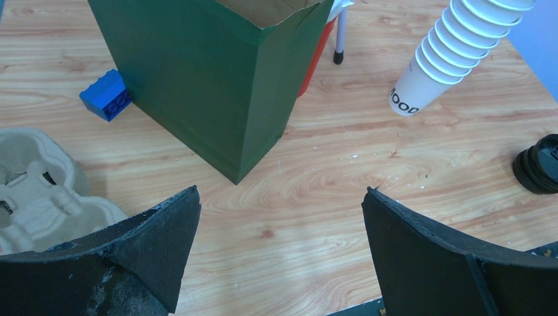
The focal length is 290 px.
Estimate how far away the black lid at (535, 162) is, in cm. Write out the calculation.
Physical size ≈ 8.7 cm
Opposite edges: (535, 145), (535, 192)
Apparent size = 192 - 145 = 47 px
Distance = focal length · physical size / apparent size = 290 · 8.7 / 47 = 53.7 cm
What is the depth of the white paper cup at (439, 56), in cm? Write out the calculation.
Physical size ≈ 7.9 cm
Opposite edges: (422, 40), (459, 76)
Apparent size = √((459 - 422)² + (76 - 40)²) = 52 px
Distance = focal length · physical size / apparent size = 290 · 7.9 / 52 = 44.1 cm
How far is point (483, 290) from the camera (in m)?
0.062
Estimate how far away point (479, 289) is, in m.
0.063
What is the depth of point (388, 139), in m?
0.509
